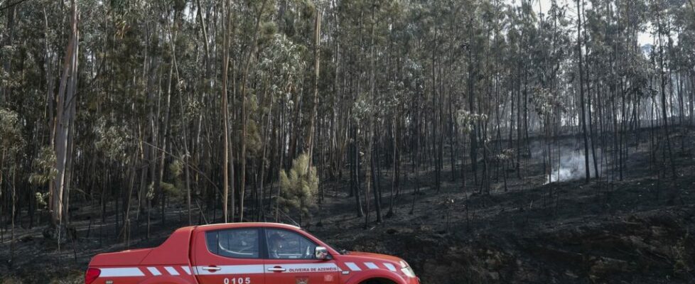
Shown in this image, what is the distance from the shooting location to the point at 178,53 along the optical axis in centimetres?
2188

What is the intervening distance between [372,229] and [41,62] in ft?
52.8

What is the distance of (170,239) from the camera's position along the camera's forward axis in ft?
26.0

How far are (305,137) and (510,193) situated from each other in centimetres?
1048

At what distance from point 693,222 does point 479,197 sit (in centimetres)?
795

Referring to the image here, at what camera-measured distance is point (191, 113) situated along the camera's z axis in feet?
53.6

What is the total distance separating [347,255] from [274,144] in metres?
17.8

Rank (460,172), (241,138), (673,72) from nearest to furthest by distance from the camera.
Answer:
(241,138), (460,172), (673,72)

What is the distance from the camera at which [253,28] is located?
1906 centimetres

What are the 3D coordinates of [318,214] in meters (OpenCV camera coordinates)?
(-1.06, 2.61, 21.31)

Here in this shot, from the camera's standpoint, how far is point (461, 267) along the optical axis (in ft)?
43.4

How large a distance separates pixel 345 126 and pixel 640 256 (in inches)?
659

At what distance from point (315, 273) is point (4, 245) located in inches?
592

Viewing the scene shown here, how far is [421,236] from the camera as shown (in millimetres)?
14578

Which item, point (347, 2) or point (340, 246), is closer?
point (340, 246)

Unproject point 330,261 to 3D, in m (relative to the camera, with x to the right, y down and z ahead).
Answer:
(-0.23, 1.62, 8.03)

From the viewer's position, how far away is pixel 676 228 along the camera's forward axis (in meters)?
13.9

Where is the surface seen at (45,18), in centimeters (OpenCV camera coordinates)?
(-1061, -434, 2092)

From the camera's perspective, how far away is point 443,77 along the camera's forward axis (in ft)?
115

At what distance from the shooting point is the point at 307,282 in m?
7.94

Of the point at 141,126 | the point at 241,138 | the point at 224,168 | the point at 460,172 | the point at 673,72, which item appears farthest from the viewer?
the point at 673,72

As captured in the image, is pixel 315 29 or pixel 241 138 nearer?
pixel 241 138

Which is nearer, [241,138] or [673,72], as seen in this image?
[241,138]
